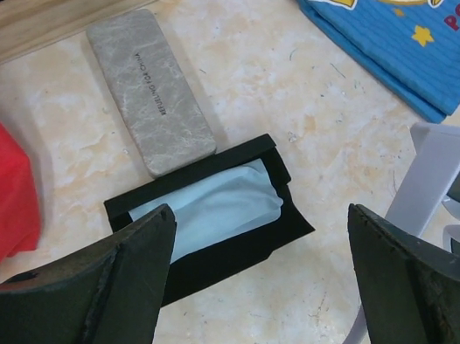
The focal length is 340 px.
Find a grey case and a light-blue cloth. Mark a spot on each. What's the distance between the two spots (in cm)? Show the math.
Grey case: pixel (166, 125), depth ≈ 30.6 cm
Light-blue cloth: pixel (231, 203), depth ≈ 31.9 cm
Offset across the image ≈ 9.1 cm
Depth offset = 31.9 − 30.6 = 1.3 cm
Straight-line distance = √(offset across the image² + depth offset²) = √(9.1² + 1.3²) = 9.2 cm
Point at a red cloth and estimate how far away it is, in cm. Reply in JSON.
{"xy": [7, 212], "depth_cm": 26.5}
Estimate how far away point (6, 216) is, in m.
0.26
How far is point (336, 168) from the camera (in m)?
0.36
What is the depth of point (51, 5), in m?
0.30
